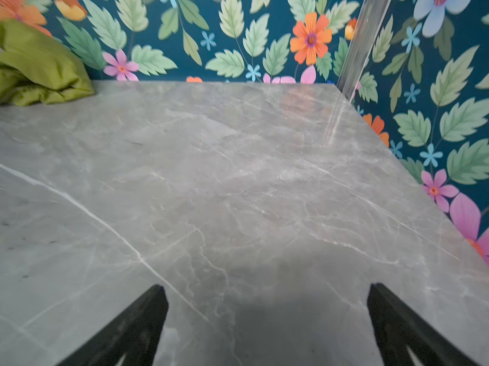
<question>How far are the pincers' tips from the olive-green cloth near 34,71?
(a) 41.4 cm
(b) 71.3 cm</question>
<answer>a</answer>
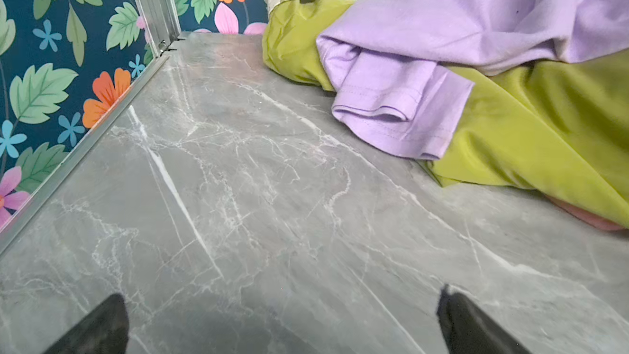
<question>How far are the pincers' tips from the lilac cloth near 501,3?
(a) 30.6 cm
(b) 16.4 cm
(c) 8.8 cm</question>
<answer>a</answer>
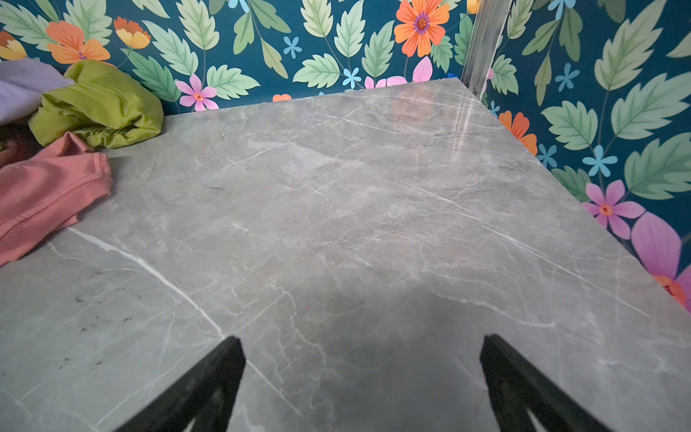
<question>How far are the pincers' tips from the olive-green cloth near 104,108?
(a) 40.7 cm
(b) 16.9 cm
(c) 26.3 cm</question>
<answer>a</answer>
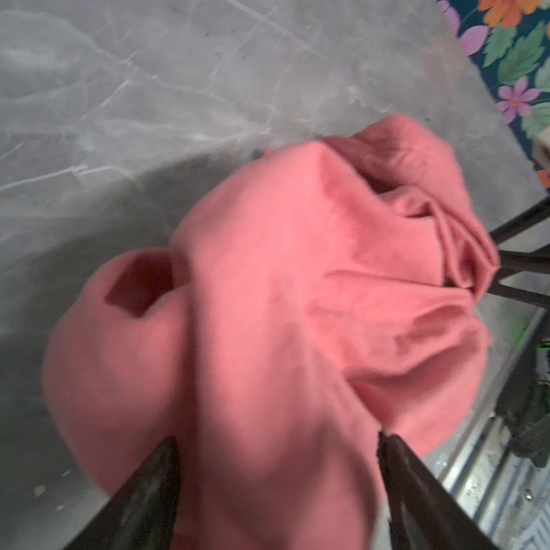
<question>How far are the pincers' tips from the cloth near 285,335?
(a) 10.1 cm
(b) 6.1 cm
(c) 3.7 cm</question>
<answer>c</answer>
